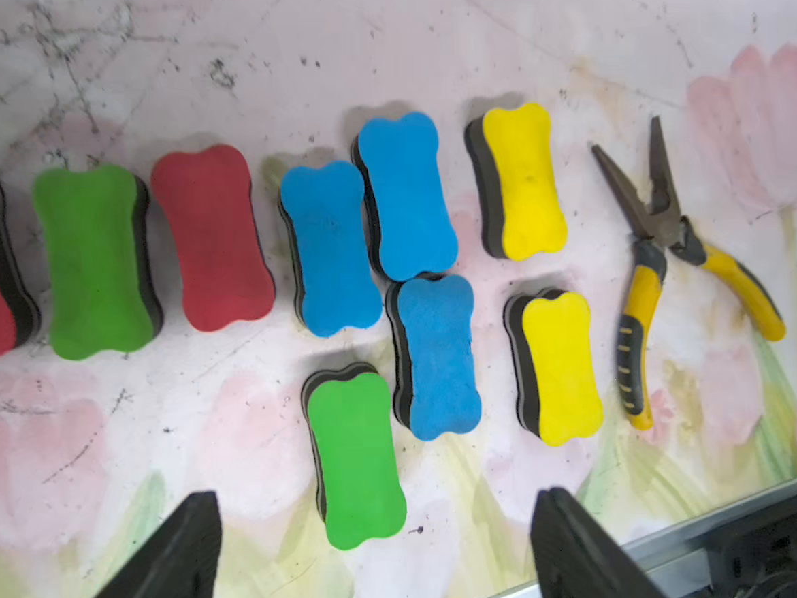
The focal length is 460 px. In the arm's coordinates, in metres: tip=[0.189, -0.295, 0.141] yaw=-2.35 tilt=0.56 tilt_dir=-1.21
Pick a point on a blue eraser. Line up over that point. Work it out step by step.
Blue eraser: pixel (337, 297)
Spot straight below the gripper: (314, 389)
Offset right in the image ≈ 0.010 m
Offset up in the image ≈ 0.038 m
Image right, in the arm's axes = (cos(yaw), sin(yaw)) = (cos(-2.35), sin(-2.35)) = (-0.703, -0.711)
Image up, in the arm's axes = (-sin(yaw), cos(yaw)) = (0.711, -0.703)
Move = offset right × image right + offset up × image up = 0.010 × (-0.703, -0.711) + 0.038 × (0.711, -0.703) = (0.020, -0.034) m
Goal = tip + move = (0.189, -0.295) + (0.020, -0.034) = (0.209, -0.329) m
Length of the move = √(0.020² + (-0.034)²) = 0.039 m
Lined up before the move (within 0.02 m)? 0.039 ≥ 0.02, so no
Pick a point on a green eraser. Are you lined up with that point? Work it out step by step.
Green eraser: pixel (92, 206)
Spot straight below the gripper: (314, 389)
Offset right in the image ≈ -0.087 m
Offset up in the image ≈ 0.072 m
Image right, in the arm's axes = (cos(yaw), sin(yaw)) = (cos(-2.35), sin(-2.35)) = (-0.703, -0.711)
Image up, in the arm's axes = (-sin(yaw), cos(yaw)) = (0.711, -0.703)
Move = offset right × image right + offset up × image up = -0.087 × (-0.703, -0.711) + 0.072 × (0.711, -0.703) = (0.112, 0.011) m
Goal = tip + move = (0.189, -0.295) + (0.112, 0.011) = (0.301, -0.284) m
Length of the move = √(0.112² + 0.011²) = 0.113 m
Lined up (within 0.02 m)? 0.113 ≥ 0.02, so no
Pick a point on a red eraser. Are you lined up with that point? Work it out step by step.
Red eraser: pixel (201, 184)
Spot straight below the gripper: (314, 389)
Offset right in the image ≈ -0.048 m
Offset up in the image ≈ 0.082 m
Image right, in the arm's axes = (cos(yaw), sin(yaw)) = (cos(-2.35), sin(-2.35)) = (-0.703, -0.711)
Image up, in the arm's axes = (-sin(yaw), cos(yaw)) = (0.711, -0.703)
Move = offset right × image right + offset up × image up = -0.048 × (-0.703, -0.711) + 0.082 × (0.711, -0.703) = (0.092, -0.024) m
Goal = tip + move = (0.189, -0.295) + (0.092, -0.024) = (0.281, -0.319) m
Length of the move = √(0.092² + (-0.024)²) = 0.095 m
Lined up (within 0.02 m)? 0.095 ≥ 0.02, so no
